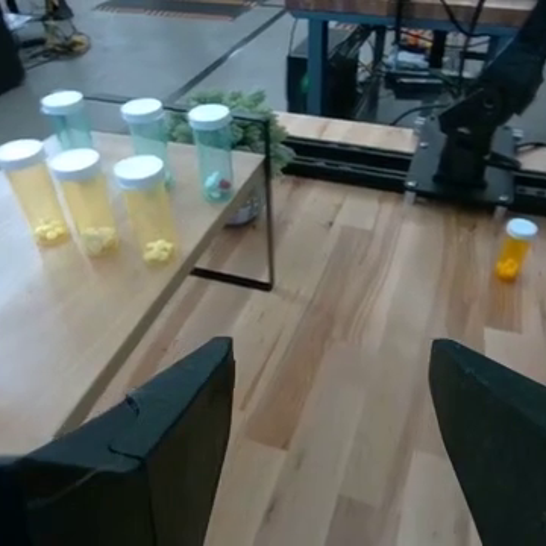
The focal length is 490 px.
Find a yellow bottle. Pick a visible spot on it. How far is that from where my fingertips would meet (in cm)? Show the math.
Where the fingertips would meet: pixel (343, 362), depth: about 11.0 cm
Yellow bottle: pixel (18, 153), depth: about 28.2 cm
Forward = object depth - fingertip depth = 28.2 - 11.0 = 17.2 cm
Right of the fingertips: about -17.2 cm
Down from the fingertips: about -9.0 cm
Straight-line distance = sqrt(forward^2 + right^2 + down^2) = sqrt(17.2^2 + (-17.2)^2 + (-9.0)^2) = 25.9 cm
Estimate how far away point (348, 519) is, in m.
0.327
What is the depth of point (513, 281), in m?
0.499
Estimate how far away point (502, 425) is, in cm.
7.7
